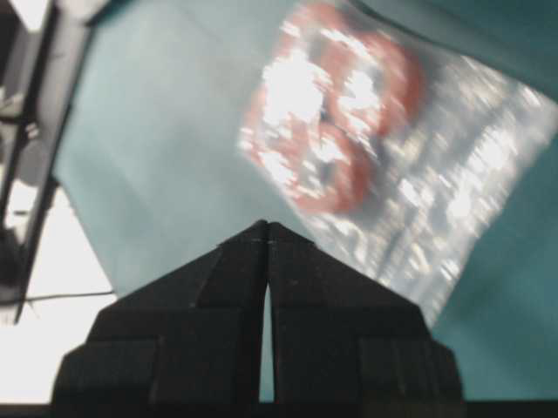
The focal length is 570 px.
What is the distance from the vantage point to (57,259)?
74.8 centimetres

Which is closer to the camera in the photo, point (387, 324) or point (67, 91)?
point (387, 324)

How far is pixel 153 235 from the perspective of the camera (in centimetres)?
55.4

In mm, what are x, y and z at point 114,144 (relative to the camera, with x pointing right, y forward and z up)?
(-180, 633, 81)

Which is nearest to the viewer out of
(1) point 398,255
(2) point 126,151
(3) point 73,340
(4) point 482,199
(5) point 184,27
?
(4) point 482,199

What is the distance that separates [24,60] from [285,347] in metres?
0.922

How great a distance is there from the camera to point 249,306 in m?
0.115

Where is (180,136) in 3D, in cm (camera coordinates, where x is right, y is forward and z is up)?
(-8.8, 52.6, 7.5)

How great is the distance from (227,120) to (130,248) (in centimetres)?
19.6

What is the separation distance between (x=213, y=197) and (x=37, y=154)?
459 millimetres

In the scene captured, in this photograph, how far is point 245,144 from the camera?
16.78 inches

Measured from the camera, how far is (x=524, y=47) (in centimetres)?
28.5

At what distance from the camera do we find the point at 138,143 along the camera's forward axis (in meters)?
0.591

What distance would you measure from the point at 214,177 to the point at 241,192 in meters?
0.041

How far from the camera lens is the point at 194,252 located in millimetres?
495

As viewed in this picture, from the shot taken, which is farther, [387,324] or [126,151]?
[126,151]

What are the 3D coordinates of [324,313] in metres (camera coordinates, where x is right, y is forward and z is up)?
(0.008, 0.088, -0.015)

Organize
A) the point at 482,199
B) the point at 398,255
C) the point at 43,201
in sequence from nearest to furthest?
the point at 482,199 → the point at 398,255 → the point at 43,201

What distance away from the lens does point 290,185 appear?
39.2 centimetres

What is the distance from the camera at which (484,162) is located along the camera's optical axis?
29.6 centimetres

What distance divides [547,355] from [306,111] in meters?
0.203

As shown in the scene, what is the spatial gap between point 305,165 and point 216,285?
27.9 centimetres
